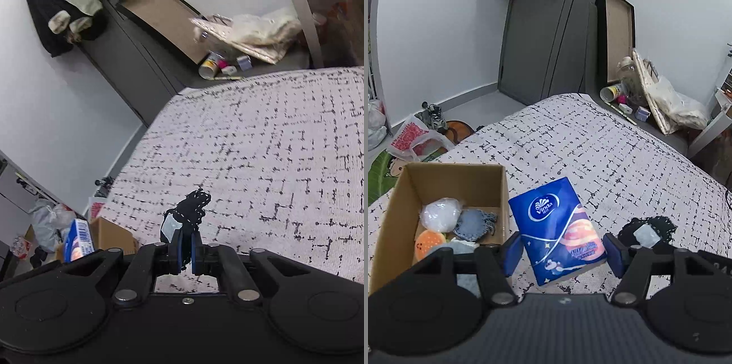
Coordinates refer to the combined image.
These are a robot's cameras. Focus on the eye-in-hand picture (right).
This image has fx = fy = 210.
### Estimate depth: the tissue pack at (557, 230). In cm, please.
The depth is 13.5 centimeters.

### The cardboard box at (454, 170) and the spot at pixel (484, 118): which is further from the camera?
The spot at pixel (484, 118) sits farther back.

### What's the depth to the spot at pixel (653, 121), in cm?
Estimated at 69.0 centimeters.

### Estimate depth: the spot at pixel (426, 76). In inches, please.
Estimated at 39.3 inches.

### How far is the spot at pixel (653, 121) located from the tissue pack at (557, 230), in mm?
719 millimeters

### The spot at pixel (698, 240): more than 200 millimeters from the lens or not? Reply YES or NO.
YES

